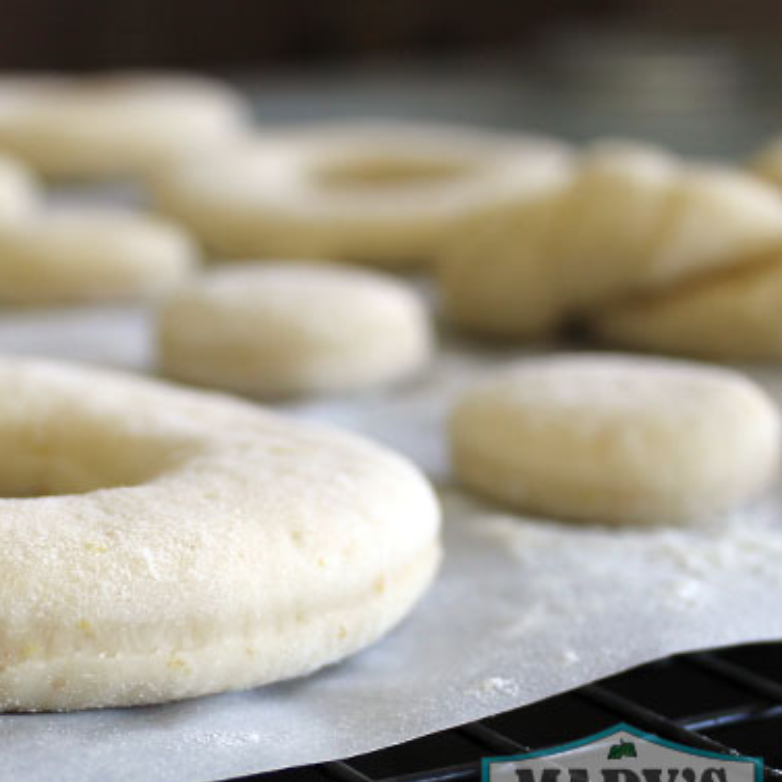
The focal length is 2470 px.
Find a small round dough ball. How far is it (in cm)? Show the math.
Location: (617, 440)
Endpoints: (451, 436), (774, 440)
Size in the image = sqrt((774 - 451)^2 + (440 - 436)^2) = 323 px
Real size: about 3.7 cm
Distance = focal length * real size / size in the image = 2470 * 3.7 / 323 = 28.3 cm
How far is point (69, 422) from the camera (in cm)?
27.1
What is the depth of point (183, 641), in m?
0.230
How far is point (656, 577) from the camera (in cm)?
26.5
